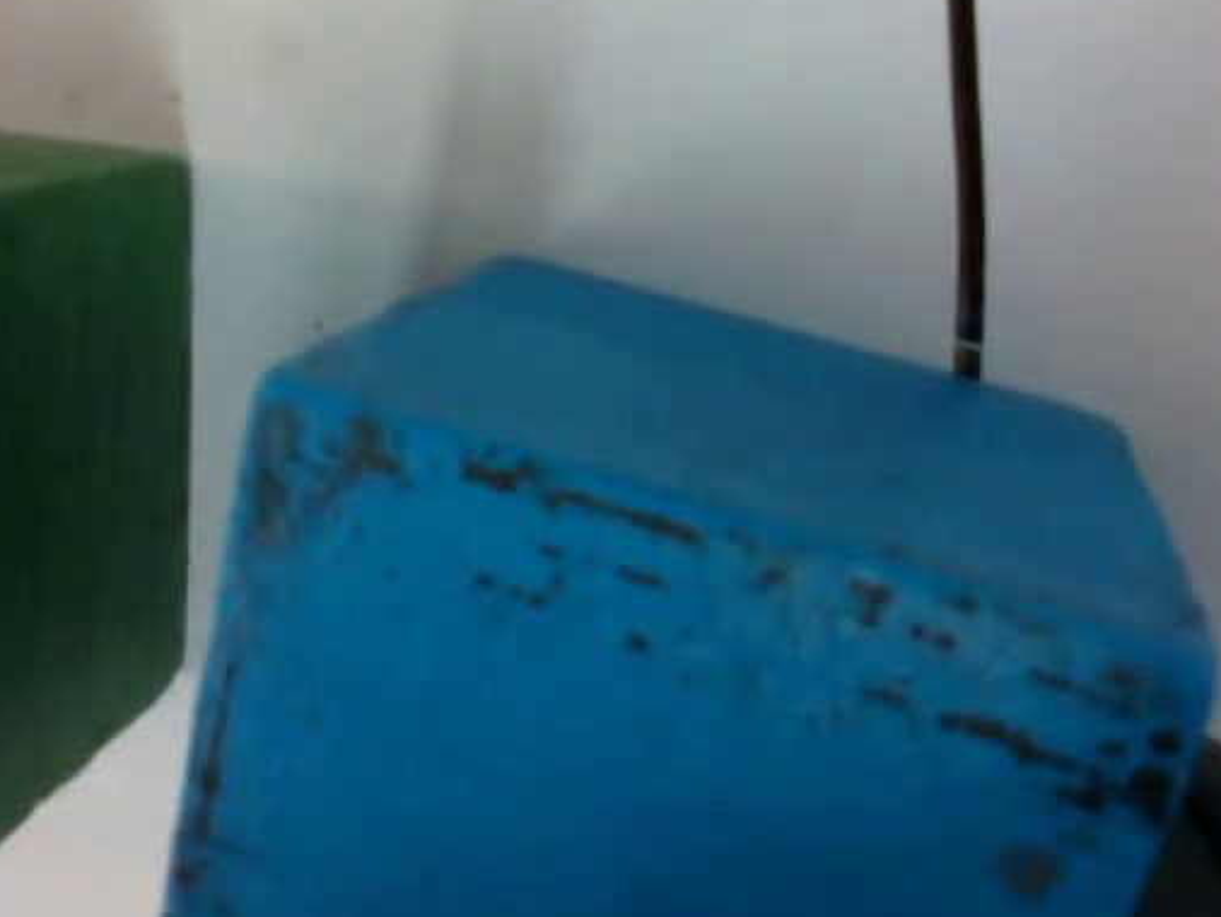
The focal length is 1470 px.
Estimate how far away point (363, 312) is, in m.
0.130
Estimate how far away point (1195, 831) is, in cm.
9.9
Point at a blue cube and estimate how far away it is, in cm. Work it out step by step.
Pixel: (669, 633)
Edge pixels: (218, 614), (1202, 614)
Apparent size = 1202 - 218 = 984 px
Actual size ~ 5.5 cm
Depth = focal length * actual size / apparent size = 1470 * 5.5 / 984 = 8.2 cm
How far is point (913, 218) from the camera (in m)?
0.117
